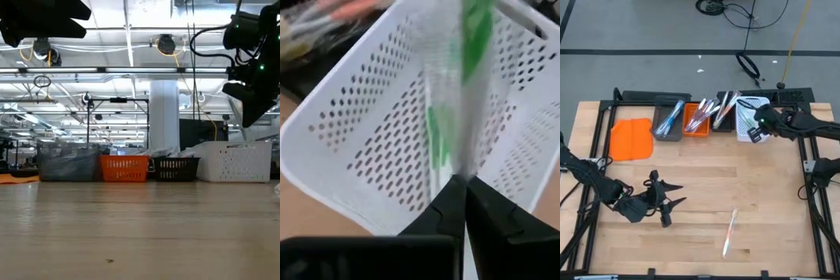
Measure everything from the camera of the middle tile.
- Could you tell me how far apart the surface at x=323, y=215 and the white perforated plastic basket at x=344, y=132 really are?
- Best guess: 2.9 inches.
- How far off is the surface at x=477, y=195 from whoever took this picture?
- I'd estimate 3.2 inches.
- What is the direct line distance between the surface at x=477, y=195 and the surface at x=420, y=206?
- Just about 5.9 inches.
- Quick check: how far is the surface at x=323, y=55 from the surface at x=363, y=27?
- ~1.9 inches
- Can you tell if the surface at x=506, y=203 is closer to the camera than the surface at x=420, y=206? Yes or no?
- Yes.
